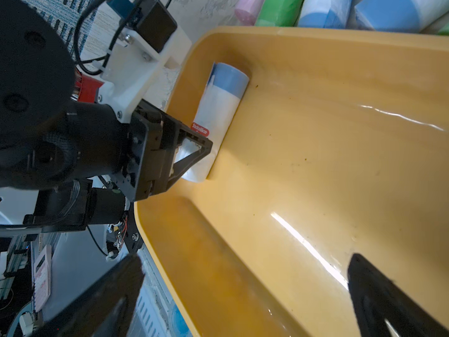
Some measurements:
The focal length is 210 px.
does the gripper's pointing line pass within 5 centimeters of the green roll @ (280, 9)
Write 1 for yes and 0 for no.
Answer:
0
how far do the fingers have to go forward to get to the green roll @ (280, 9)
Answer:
about 22.4 centimeters
